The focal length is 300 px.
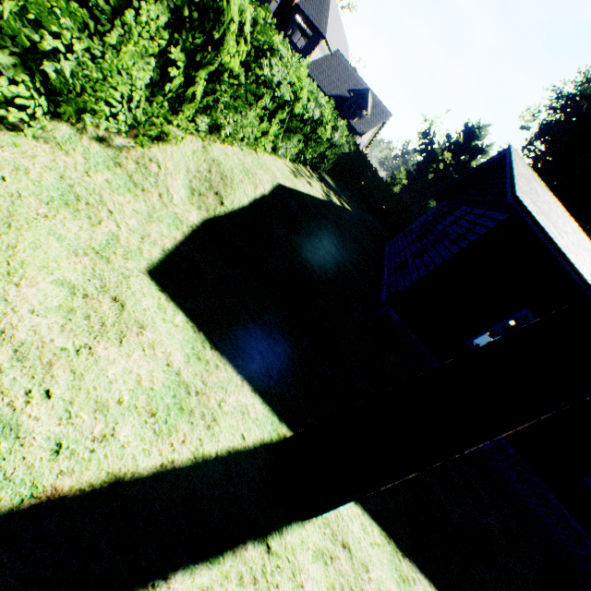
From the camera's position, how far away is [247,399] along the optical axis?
3.91 meters

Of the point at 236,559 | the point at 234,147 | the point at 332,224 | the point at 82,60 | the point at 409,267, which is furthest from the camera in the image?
the point at 332,224

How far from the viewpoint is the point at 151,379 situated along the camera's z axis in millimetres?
3129

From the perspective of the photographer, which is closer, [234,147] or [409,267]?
[234,147]

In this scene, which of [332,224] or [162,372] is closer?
[162,372]

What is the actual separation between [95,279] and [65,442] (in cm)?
178

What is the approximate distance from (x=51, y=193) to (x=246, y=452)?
3.95 meters

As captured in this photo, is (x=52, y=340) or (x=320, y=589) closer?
(x=52, y=340)

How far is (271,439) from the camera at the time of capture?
3.79 meters

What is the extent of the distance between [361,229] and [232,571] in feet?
45.0

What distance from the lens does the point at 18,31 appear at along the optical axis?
289cm

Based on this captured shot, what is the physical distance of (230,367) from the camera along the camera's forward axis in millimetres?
4039

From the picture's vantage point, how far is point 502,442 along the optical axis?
27.0 ft

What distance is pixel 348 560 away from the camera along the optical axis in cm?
352

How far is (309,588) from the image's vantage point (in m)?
2.98

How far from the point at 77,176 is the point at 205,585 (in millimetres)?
4973

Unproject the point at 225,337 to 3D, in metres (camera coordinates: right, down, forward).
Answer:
(-1.02, 0.62, 4.33)

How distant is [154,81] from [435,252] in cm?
763

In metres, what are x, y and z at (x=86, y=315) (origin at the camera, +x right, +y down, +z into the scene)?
(-2.16, 0.20, 3.05)

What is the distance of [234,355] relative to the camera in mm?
4230

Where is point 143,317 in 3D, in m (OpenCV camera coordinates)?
(-1.81, 0.26, 3.53)

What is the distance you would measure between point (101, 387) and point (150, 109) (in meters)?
4.27

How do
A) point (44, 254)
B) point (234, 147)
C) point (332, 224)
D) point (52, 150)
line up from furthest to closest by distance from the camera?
point (332, 224), point (234, 147), point (52, 150), point (44, 254)
